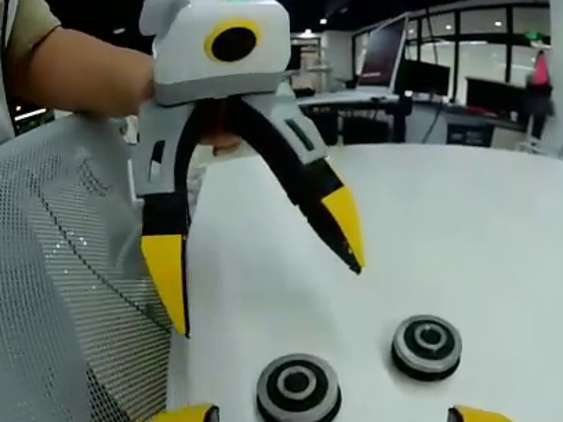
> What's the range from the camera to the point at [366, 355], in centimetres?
15.4 centimetres.
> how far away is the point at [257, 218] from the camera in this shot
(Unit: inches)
13.1 inches.
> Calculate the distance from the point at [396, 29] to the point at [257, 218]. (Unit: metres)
0.629 metres.
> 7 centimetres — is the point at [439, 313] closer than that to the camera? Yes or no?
No.
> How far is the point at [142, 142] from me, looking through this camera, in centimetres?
14.7 centimetres.
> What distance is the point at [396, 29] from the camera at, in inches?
23.7 inches.
